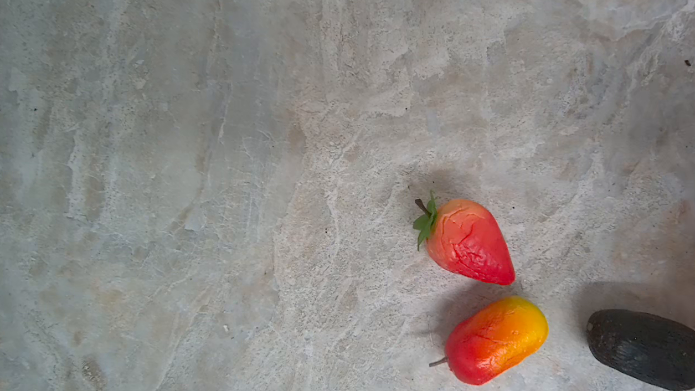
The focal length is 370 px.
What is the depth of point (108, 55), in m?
0.28
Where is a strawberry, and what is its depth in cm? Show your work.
Location: (460, 233)
Edges: (415, 229), (507, 246)
Size in pixels = sqrt((507 - 415)^2 + (246 - 229)^2) = 94 px
Real size ≈ 7.0 cm
Distance from the camera = focal length * real size / size in pixels = 370 * 7.0 / 94 = 27.6 cm
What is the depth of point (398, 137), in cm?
30.1
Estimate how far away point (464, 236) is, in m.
0.27
